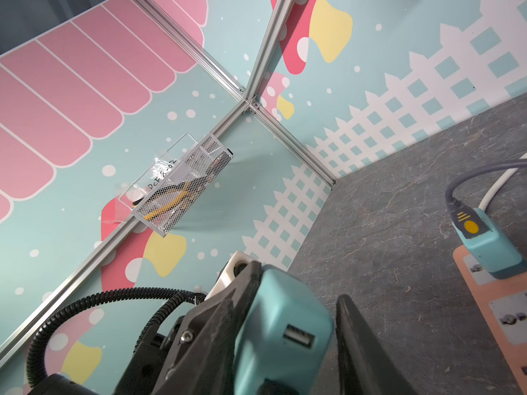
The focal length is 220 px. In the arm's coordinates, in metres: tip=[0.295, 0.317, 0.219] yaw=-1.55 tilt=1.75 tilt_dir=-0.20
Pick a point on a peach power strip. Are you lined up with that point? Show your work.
Peach power strip: at (517, 302)
Spot straight below the gripper: (282, 317)
Error right in the image ≈ 0.087 m
Error up in the image ≈ 0.076 m
Image right, in the arm's axes = (cos(yaw), sin(yaw)) = (cos(-1.55), sin(-1.55)) = (0.021, -1.000)
Image up, in the arm's axes = (-sin(yaw), cos(yaw)) = (1.000, 0.021)
Move = error right × image right + error up × image up = 0.087 × (0.021, -1.000) + 0.076 × (1.000, 0.021) = (0.078, -0.085) m
Target = tip + move = (0.295, 0.317) + (0.078, -0.085) = (0.373, 0.232) m
Length of the move = √(0.078² + (-0.085)²) = 0.115 m
Lined up (within 0.02 m)? 0.115 ≥ 0.02, so no
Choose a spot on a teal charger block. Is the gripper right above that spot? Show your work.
Teal charger block: at (491, 247)
Spot straight below the gripper: (282, 317)
Error right in the image ≈ 0.106 m
Error up in the image ≈ 0.087 m
Image right, in the arm's axes = (cos(yaw), sin(yaw)) = (cos(-1.55), sin(-1.55)) = (0.021, -1.000)
Image up, in the arm's axes = (-sin(yaw), cos(yaw)) = (1.000, 0.021)
Move = error right × image right + error up × image up = 0.106 × (0.021, -1.000) + 0.087 × (1.000, 0.021) = (0.089, -0.104) m
Target = tip + move = (0.295, 0.317) + (0.089, -0.104) = (0.384, 0.213) m
Length of the move = √(0.089² + (-0.104)²) = 0.137 m
Lined up (within 0.02 m)? 0.137 ≥ 0.02, so no
